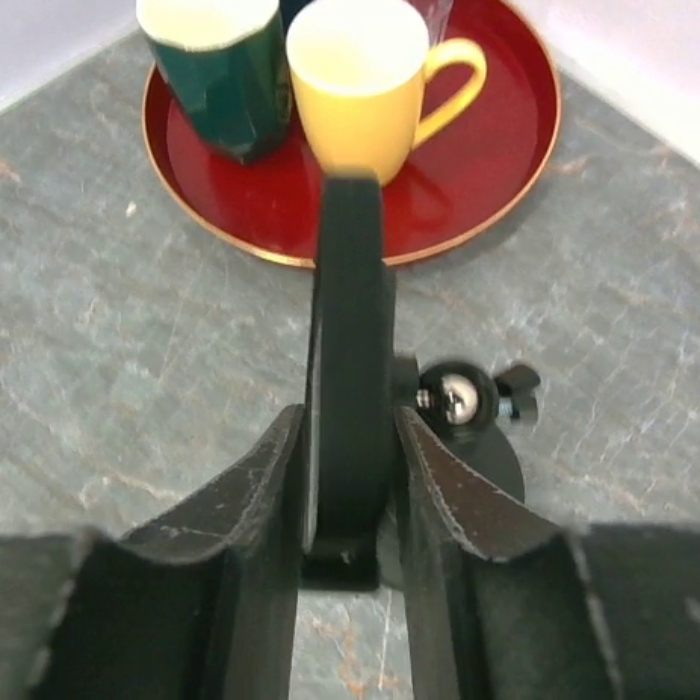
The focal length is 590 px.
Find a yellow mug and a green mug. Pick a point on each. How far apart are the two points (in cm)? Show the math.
Yellow mug: pixel (363, 61), depth: about 33.3 cm
Green mug: pixel (212, 26), depth: about 33.2 cm
Gap in the image plane: about 8.8 cm
Depth gap = 33.3 - 33.2 = 0.1 cm
Total distance = sqrt(gap in the image plane^2 + depth gap^2) = sqrt(8.8^2 + 0.1^2) = 8.8 cm
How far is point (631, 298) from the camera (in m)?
0.383
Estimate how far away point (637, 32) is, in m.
0.434
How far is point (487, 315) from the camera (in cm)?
38.1
